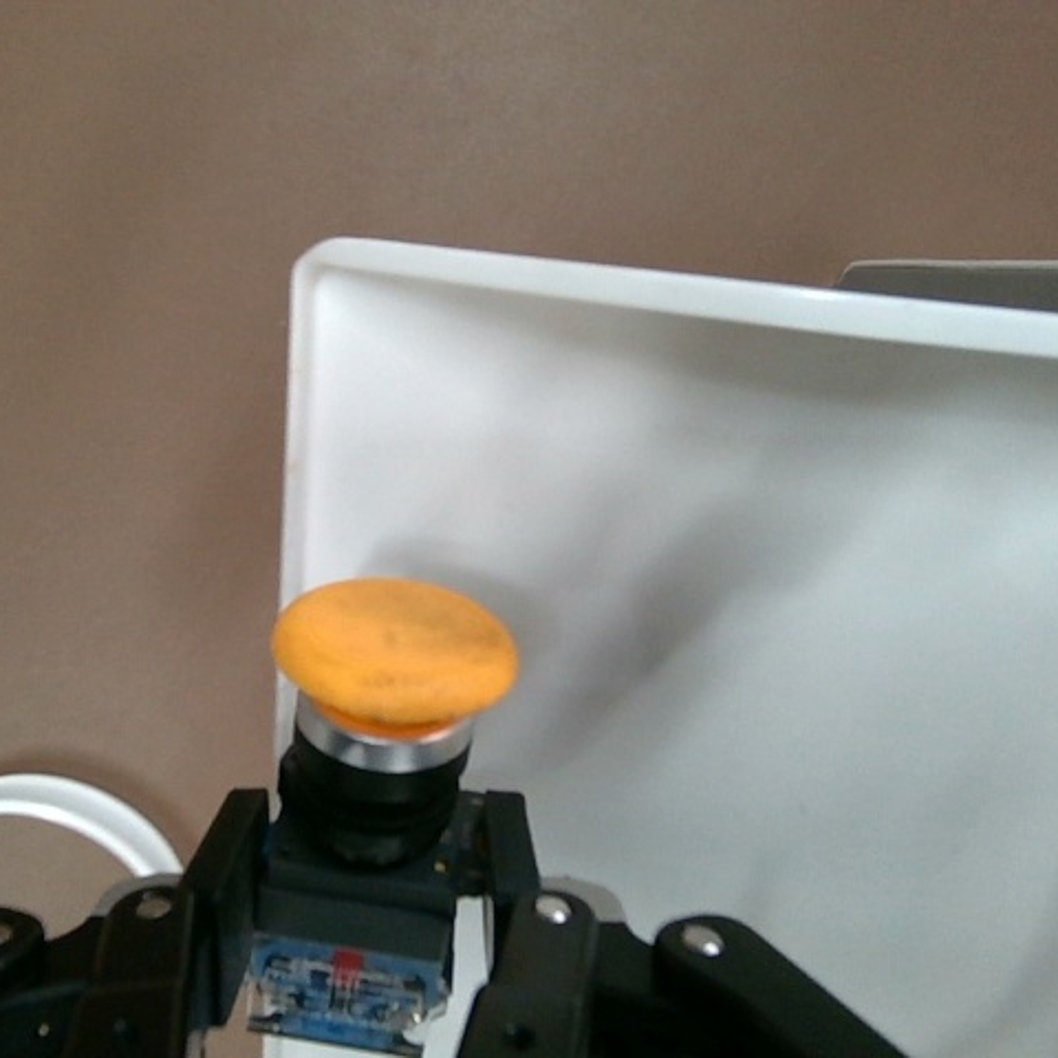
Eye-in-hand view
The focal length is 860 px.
[request] Does the orange-yellow-capped button at (x=397, y=660) fit in 2 cm of space side to side? (yes/no)
[reply] no
[request] Report the depth value at the orange-yellow-capped button at (x=397, y=660). I need it in cm. Leave out the unit.
[reply] 13.1
